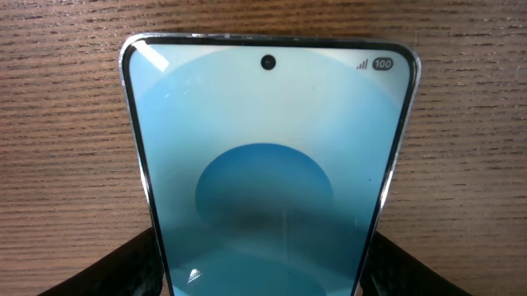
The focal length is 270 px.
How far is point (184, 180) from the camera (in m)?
0.075
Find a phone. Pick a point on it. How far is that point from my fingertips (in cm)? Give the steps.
Where the fingertips would meet: pixel (261, 243), depth ~ 9.5 cm
Phone: pixel (269, 114), depth ~ 6.7 cm
Forward = object depth - fingertip depth = 6.7 - 9.5 = -2.8 cm
Right of the fingertips ~ 0.2 cm
Down from the fingertips ~ -4.2 cm
Distance = sqrt(forward**2 + right**2 + down**2) = sqrt((-2.8)**2 + 0.2**2 + (-4.2)**2) = 5.1 cm
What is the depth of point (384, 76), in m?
0.063
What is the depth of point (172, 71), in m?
0.063
